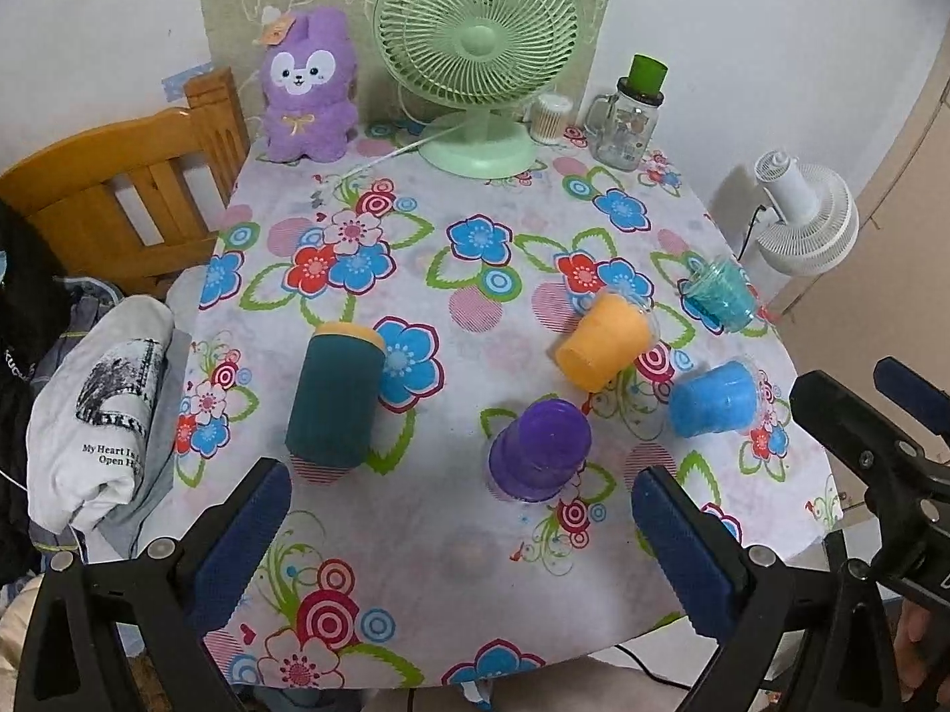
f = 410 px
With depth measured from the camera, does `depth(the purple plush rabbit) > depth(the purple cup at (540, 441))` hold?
Yes
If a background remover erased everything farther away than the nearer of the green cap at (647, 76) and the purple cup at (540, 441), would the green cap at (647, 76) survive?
No
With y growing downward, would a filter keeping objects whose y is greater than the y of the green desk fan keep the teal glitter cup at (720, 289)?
Yes
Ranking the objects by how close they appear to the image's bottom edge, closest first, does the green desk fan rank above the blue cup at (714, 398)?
No
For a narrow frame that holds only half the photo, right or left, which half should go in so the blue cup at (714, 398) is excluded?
Left
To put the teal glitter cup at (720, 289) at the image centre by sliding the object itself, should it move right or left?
Left
